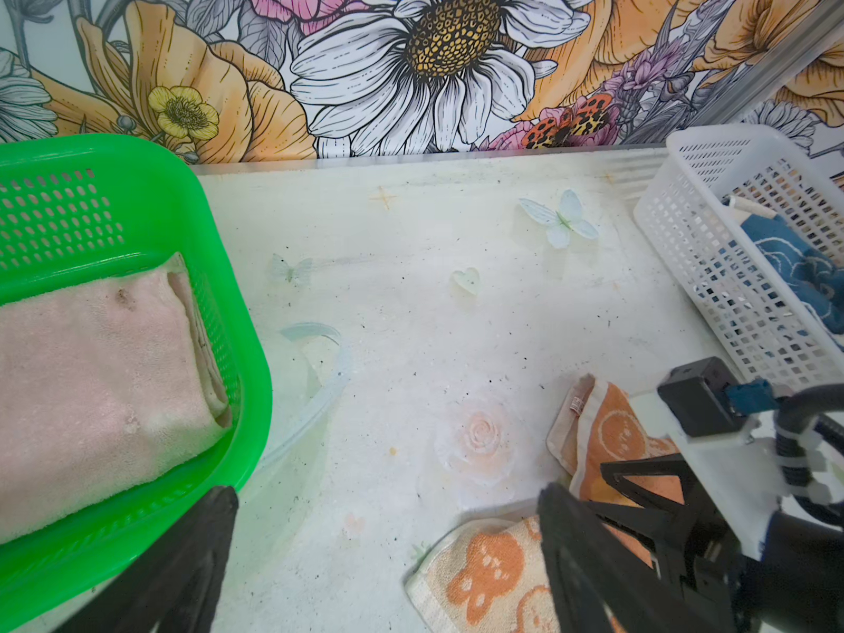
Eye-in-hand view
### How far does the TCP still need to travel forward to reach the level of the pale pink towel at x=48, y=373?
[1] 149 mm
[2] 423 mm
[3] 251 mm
1

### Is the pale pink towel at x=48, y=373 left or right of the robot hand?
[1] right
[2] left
2

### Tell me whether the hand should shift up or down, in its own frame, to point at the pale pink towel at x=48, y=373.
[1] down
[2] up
1

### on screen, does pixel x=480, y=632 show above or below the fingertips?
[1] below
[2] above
1

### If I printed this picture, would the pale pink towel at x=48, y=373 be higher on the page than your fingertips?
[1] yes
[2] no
1

